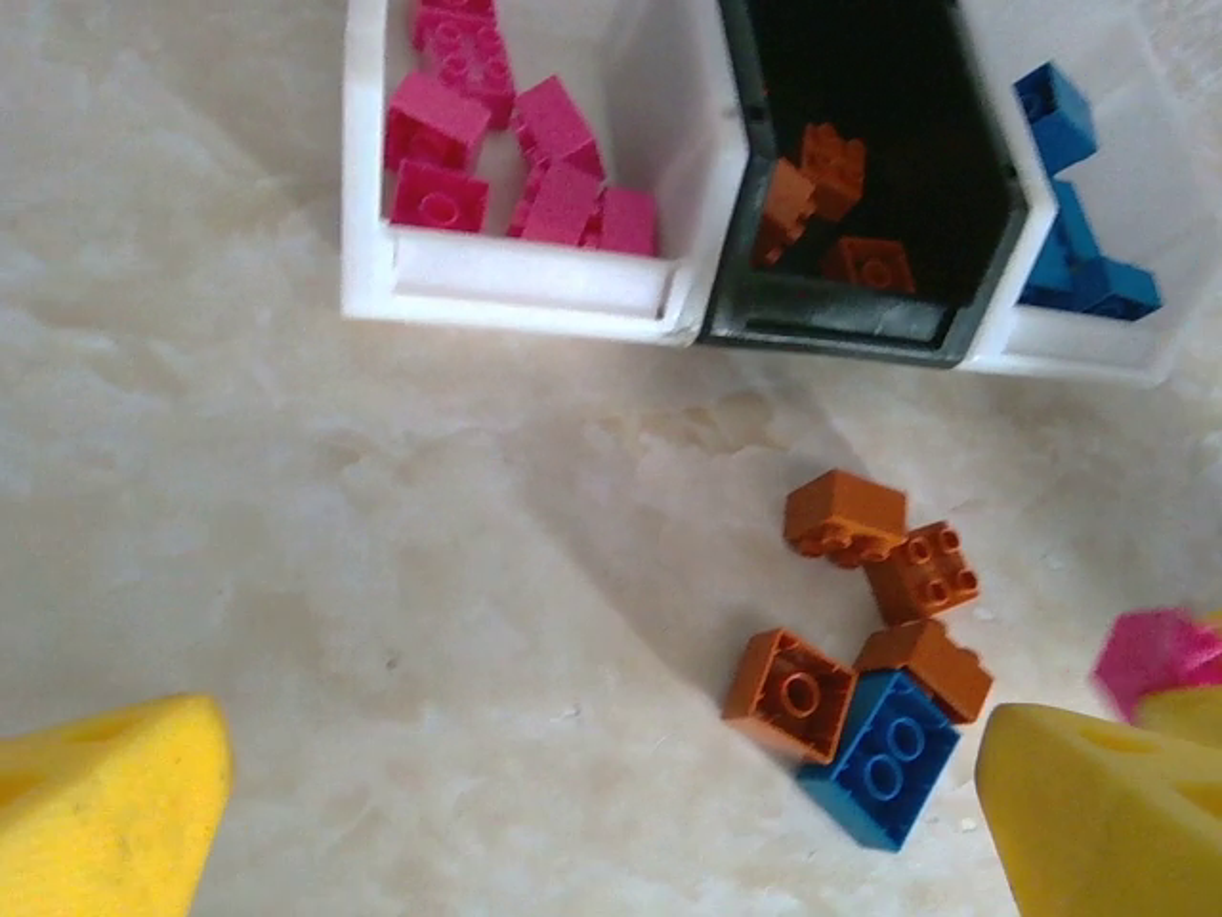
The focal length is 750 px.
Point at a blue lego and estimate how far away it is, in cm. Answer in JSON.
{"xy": [898, 740], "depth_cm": 25.2}
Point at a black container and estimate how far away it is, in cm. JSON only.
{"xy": [881, 67], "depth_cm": 33.9}
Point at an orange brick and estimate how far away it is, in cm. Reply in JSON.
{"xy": [919, 648], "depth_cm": 25.0}
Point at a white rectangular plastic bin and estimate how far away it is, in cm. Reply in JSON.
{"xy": [642, 65], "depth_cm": 29.8}
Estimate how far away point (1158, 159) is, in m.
0.34
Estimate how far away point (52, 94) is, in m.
0.25
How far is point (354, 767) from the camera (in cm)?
21.1
